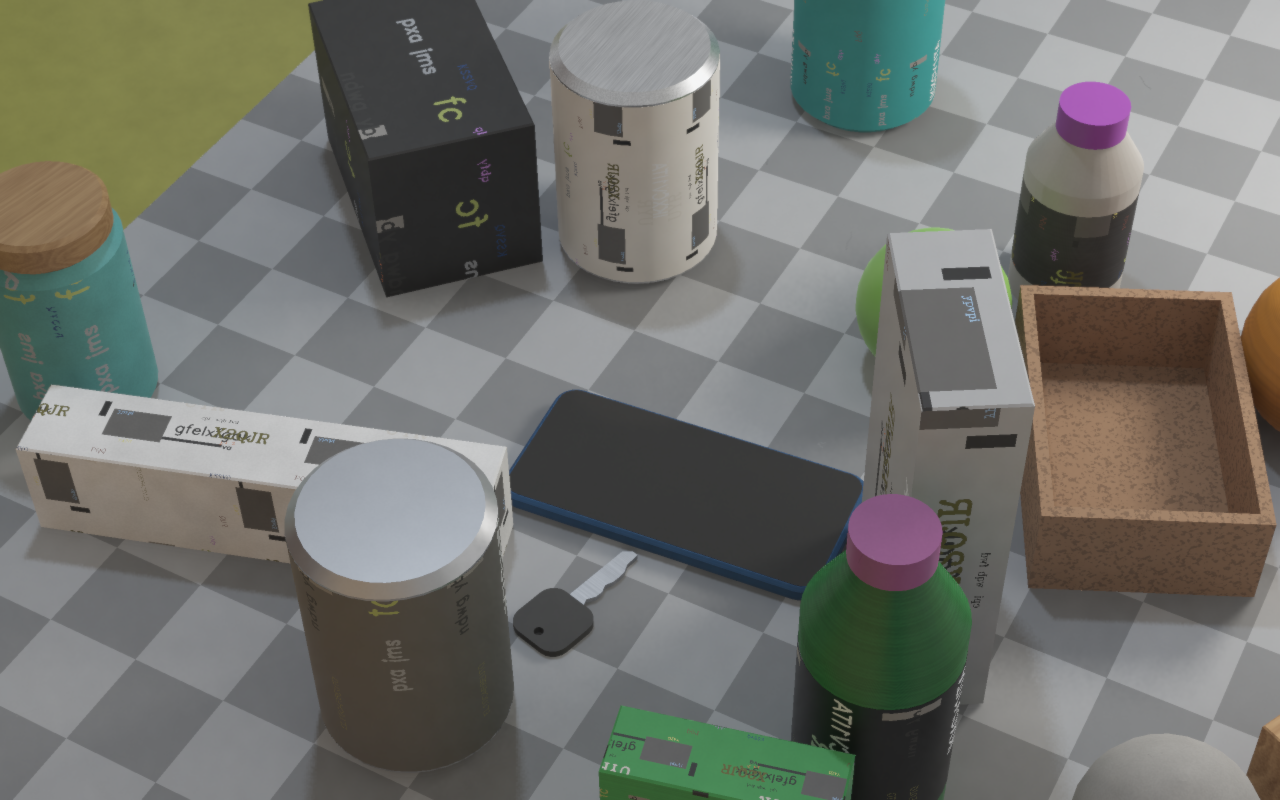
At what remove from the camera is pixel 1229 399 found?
87.5 cm

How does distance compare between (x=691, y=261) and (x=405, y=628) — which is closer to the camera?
(x=405, y=628)

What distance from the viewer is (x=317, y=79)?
3.554 feet

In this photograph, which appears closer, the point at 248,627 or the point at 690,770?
the point at 690,770

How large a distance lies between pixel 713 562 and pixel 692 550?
0.39 inches

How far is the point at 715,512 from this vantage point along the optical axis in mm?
866

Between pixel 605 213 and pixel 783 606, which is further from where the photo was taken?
pixel 605 213

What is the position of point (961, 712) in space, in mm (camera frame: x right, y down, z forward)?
(122, 119, 805)

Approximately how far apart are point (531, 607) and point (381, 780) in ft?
0.31

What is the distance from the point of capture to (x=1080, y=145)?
35.28 inches

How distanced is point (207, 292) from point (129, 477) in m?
0.16

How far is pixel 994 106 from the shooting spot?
1061 millimetres

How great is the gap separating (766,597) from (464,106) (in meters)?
0.26

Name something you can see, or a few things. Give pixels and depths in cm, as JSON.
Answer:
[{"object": "phone", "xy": [685, 492], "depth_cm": 87.3}, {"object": "tray", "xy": [1141, 444], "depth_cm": 89.6}]

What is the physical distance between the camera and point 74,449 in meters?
0.84

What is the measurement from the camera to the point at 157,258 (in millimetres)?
990

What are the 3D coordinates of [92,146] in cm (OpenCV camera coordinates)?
(-58.0, -26.9, 224.9)

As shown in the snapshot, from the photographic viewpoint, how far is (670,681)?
2.680 feet
